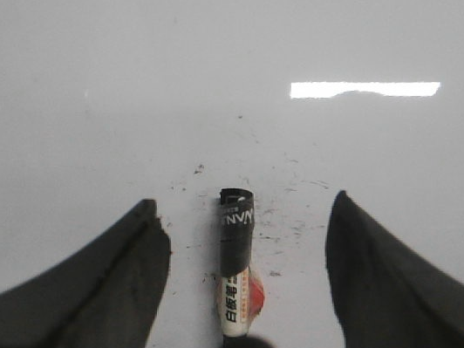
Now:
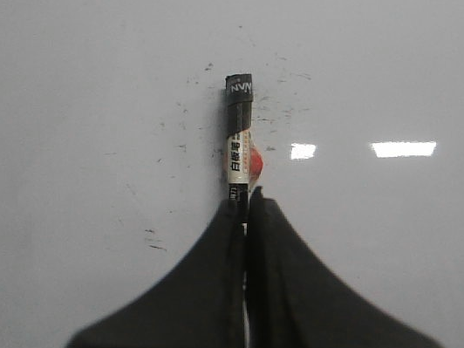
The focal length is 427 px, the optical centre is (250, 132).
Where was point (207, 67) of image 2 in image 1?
[196, 170]
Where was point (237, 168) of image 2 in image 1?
[233, 319]
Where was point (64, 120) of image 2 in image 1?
[19, 233]
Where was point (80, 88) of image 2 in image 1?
[36, 193]
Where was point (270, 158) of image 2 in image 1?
[274, 285]
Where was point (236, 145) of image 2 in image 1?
[233, 290]
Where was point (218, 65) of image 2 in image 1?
[211, 167]
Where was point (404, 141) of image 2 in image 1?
hidden
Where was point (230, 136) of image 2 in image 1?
[225, 278]
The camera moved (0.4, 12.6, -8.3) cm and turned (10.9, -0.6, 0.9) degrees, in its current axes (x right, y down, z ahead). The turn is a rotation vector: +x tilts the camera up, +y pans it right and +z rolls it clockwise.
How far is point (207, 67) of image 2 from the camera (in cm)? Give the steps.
In image 1: (196, 170)
Lens distortion: small
Corrected for the turn = (196, 170) rotated by (-10.9, 0.6, -0.9) degrees = (200, 255)
Parallax in y = 255 - 67 = 188 px
Pixels from centre = 255 - 132 = 123 px
Depth = (focal length × move down - pixels from centre × move ahead) / parallax = (427 × 12.6 - 123 × (-8.3)) / 188 = (5380.2 - (-1020.9)) / 188 = 6401.1 / 188 = 34.0 cm
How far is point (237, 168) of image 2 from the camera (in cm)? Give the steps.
In image 1: (233, 319)
Lens distortion: small
Corrected for the turn = (233, 319) rotated by (-10.9, 0.6, -0.9) degrees = (240, 426)
Parallax in y = 426 - 168 = 258 px
Pixels from centre = 426 - 132 = 294 px
Depth = (focal length × move down - pixels from centre × move ahead) / parallax = (427 × 12.6 - 294 × (-8.3)) / 258 = (5380.2 - (-2440.2)) / 258 = 7820.4 / 258 = 30.3 cm
